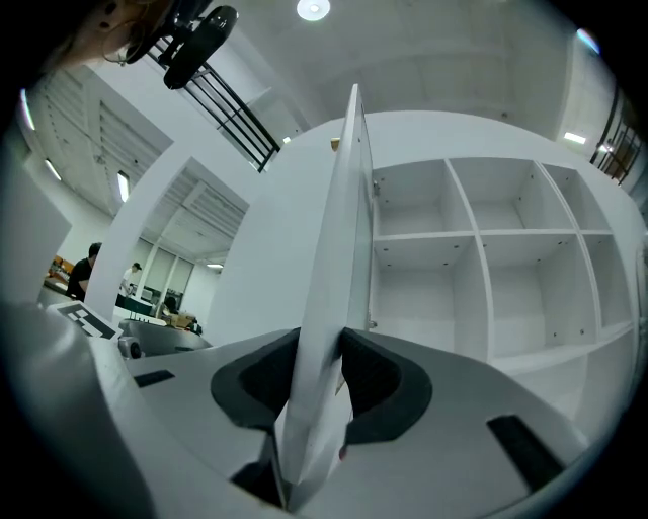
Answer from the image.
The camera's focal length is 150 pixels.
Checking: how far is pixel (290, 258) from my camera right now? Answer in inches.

It's about 32.4 in away.

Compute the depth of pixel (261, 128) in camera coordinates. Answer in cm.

Around 173.2 cm.

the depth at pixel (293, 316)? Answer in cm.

About 65.4 cm from the camera.

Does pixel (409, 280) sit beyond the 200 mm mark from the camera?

Yes

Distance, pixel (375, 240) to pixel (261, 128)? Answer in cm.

Estimated: 246.7 cm.

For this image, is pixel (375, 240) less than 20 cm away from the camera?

No

